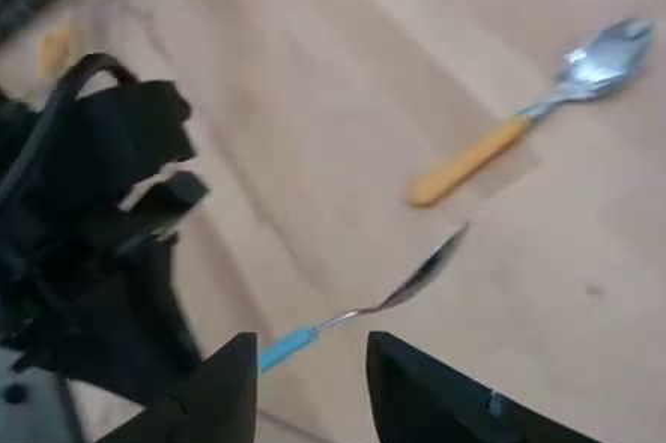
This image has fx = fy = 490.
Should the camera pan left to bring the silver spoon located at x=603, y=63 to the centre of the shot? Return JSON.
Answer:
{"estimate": "no"}
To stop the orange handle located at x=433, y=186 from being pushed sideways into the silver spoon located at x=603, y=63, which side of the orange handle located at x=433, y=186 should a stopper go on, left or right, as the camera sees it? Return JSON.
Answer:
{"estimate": "right"}
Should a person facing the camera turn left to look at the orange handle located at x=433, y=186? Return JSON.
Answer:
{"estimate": "yes"}
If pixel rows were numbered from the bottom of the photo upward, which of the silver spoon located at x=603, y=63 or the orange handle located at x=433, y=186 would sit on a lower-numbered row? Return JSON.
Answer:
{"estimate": "the orange handle"}
